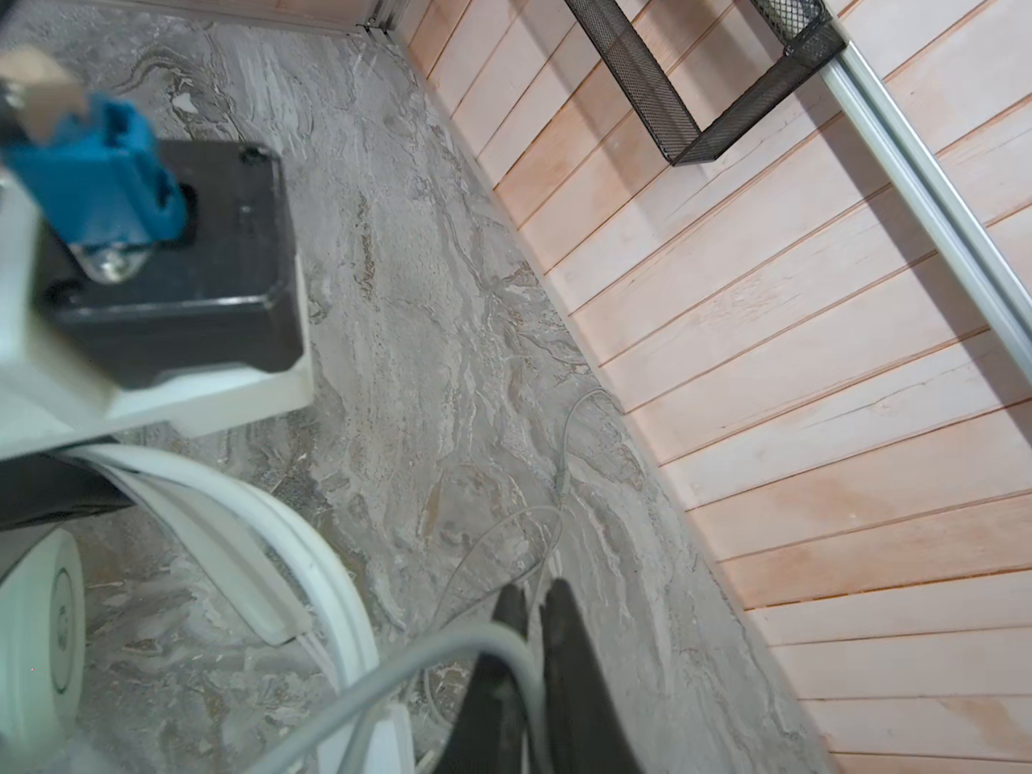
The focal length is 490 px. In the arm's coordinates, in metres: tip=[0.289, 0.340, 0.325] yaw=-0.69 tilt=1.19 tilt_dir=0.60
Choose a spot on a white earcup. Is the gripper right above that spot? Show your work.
White earcup: pixel (20, 620)
Where the gripper would land: (233, 681)
Offset right in the picture ≈ -0.099 m
Offset up in the picture ≈ 0.013 m
Picture right, in the arm's axes = (cos(yaw), sin(yaw)) = (cos(-0.69), sin(-0.69)) = (0.771, -0.637)
Picture up, in the arm's axes = (-sin(yaw), cos(yaw)) = (0.637, 0.771)
Move = offset right × picture right + offset up × picture up = -0.099 × (0.771, -0.637) + 0.013 × (0.637, 0.771) = (-0.068, 0.073) m
New position = tip + move = (0.289, 0.340) + (-0.068, 0.073) = (0.221, 0.413) m
Length of the move = √((-0.068)² + 0.073²) = 0.100 m
Lined up (within 0.02 m)? 0.100 ≥ 0.02, so no
